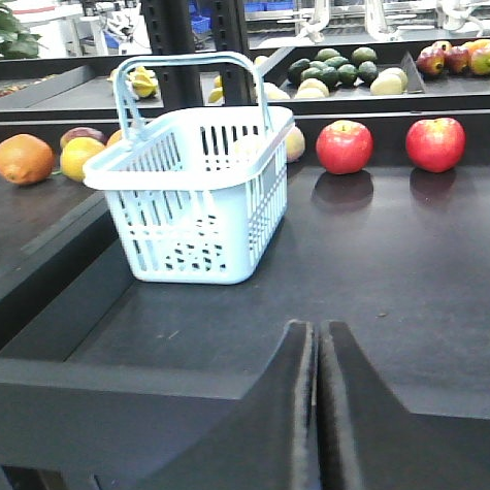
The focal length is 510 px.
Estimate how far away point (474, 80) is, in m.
1.440
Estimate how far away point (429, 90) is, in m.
1.388
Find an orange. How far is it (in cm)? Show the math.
Pixel: (23, 159)
Edge pixels: (24, 134), (24, 184)
Span in pixels = 184 − 134 = 50 px
Physical span ≈ 9.2 cm
Distance = focal length × physical span / span in pixels = 510 × 9.2 / 50 = 93.8 cm
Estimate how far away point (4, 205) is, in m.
0.897
